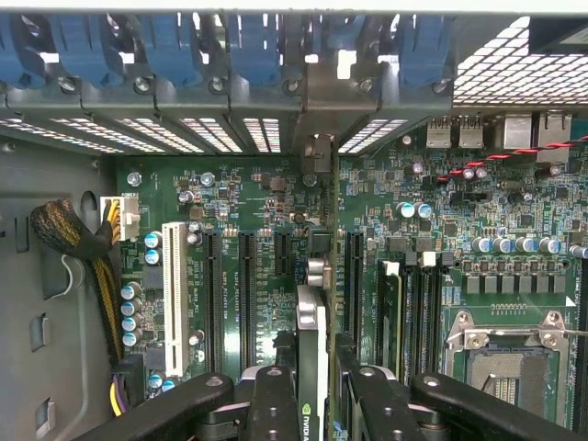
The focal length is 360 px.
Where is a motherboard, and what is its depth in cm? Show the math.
Location: (457, 273)
Opposite edges: (120, 251), (579, 285)
Span in pixels = √((579 − 120)² + (285 − 251)²) = 460 px
True span ≈ 27.5 cm
Distance from the camera = focal length × true span ÷ span in pixels = 360 × 27.5 ÷ 460 = 21.5 cm
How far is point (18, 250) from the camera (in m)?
0.140
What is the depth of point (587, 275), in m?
0.215
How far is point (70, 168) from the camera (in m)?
0.173
